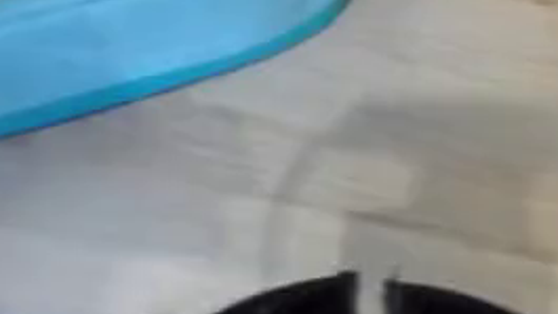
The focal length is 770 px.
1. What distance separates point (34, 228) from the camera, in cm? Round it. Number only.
44
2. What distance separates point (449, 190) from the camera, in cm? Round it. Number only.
42
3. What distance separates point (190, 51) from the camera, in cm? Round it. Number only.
38
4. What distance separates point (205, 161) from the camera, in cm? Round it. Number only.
43
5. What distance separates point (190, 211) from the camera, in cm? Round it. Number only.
43
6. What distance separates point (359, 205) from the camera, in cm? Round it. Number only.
42
